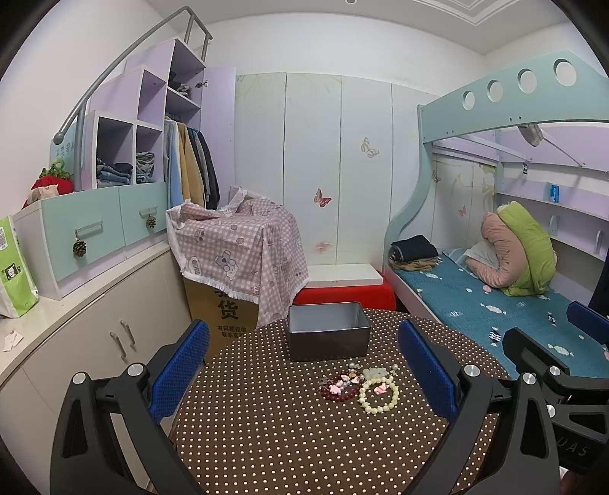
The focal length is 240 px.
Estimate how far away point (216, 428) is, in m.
0.24
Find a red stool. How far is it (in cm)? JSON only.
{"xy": [343, 296], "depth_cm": 148.9}
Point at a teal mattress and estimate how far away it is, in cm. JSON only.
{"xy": [475, 300], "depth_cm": 107.3}
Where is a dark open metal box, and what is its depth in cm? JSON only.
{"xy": [327, 336], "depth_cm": 38.1}
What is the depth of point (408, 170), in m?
1.60
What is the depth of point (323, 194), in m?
1.66
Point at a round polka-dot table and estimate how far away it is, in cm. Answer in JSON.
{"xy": [265, 438], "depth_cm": 24.0}
